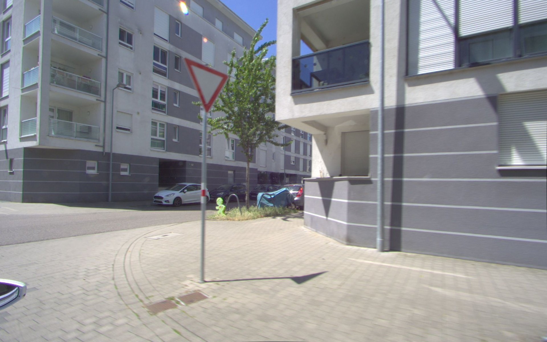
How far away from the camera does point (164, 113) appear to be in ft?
73.0

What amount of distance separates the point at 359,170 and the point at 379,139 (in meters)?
2.91

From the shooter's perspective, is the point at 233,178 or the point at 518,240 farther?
the point at 233,178

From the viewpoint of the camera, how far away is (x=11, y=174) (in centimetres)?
1736

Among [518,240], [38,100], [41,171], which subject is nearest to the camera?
[518,240]

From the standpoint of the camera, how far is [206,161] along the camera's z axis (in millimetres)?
26058

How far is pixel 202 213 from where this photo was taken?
14.1 meters

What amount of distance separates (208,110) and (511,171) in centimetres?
539

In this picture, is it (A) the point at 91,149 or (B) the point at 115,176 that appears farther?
(B) the point at 115,176

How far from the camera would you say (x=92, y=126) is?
60.5 feet

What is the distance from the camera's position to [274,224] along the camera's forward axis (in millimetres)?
9579

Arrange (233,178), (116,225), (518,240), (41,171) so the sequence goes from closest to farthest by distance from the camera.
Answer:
(518,240) → (116,225) → (41,171) → (233,178)

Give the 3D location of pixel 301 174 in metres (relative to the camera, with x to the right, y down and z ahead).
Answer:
(4.86, -0.28, 49.43)

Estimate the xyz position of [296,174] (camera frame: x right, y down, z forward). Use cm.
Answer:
(383, -28, 4807)

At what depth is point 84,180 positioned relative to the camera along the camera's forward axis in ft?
56.4

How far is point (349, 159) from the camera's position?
9.23 meters

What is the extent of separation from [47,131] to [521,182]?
2019 centimetres

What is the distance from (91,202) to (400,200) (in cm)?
1749

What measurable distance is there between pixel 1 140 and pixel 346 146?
22658mm

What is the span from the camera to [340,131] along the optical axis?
9.26 metres

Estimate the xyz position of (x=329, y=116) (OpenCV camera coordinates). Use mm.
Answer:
(1403, -1455, 7060)

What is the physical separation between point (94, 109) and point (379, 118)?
754 inches

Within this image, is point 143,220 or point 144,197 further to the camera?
point 144,197
